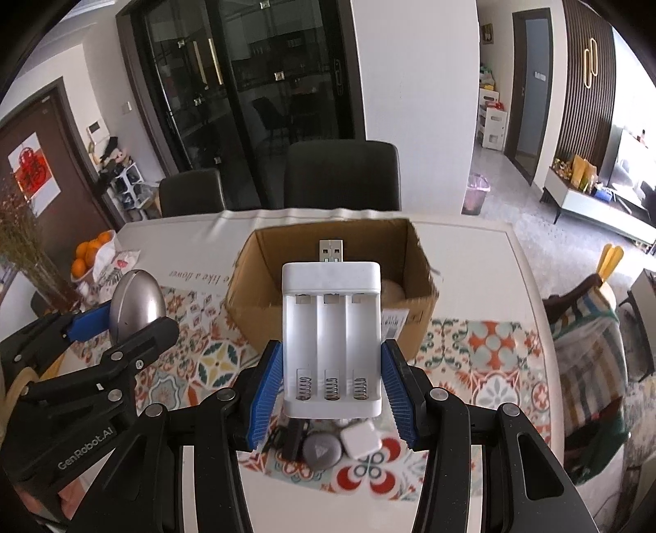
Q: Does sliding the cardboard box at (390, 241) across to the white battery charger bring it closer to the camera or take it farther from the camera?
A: closer
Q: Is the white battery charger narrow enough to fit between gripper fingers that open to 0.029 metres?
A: No.
